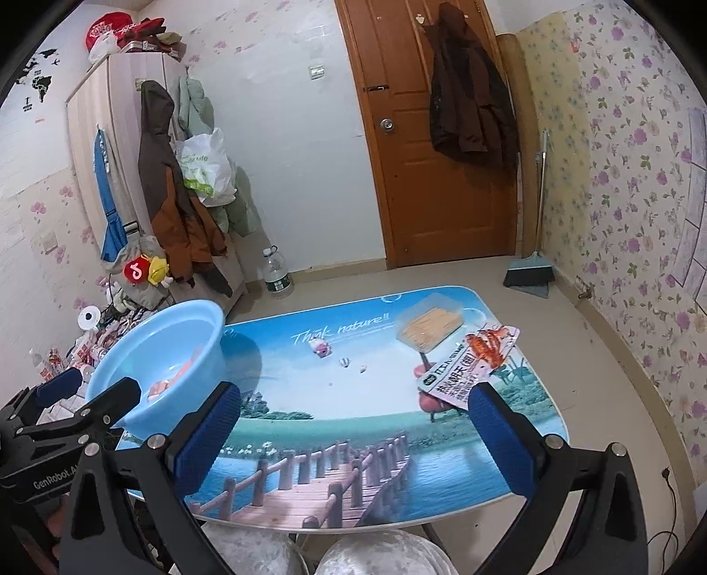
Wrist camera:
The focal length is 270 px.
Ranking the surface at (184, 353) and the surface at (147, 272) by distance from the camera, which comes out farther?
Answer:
the surface at (147, 272)
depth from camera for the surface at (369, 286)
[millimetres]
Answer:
1647 millimeters
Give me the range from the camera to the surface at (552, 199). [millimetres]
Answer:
1149 millimeters
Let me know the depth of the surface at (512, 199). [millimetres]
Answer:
1448 millimeters
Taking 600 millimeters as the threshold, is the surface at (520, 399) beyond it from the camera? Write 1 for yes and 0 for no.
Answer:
0
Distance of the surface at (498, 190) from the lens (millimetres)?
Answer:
1427 millimeters
